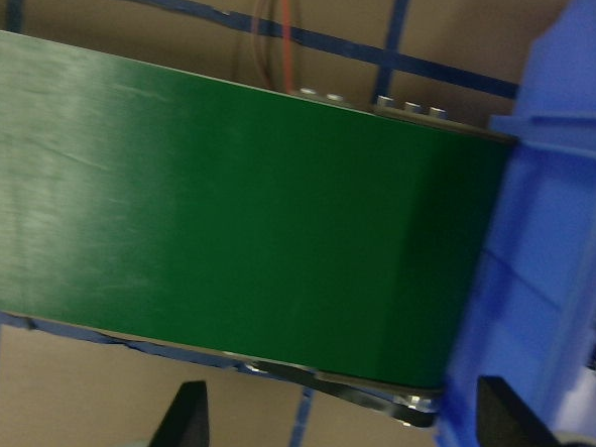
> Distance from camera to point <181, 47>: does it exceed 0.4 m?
nope
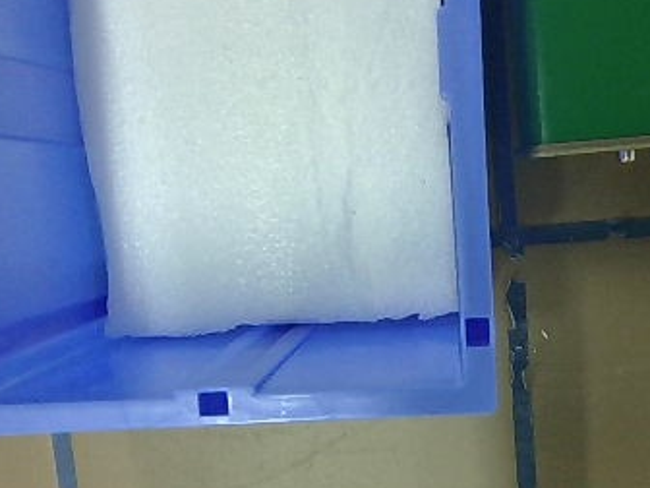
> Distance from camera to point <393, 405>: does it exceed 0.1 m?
yep
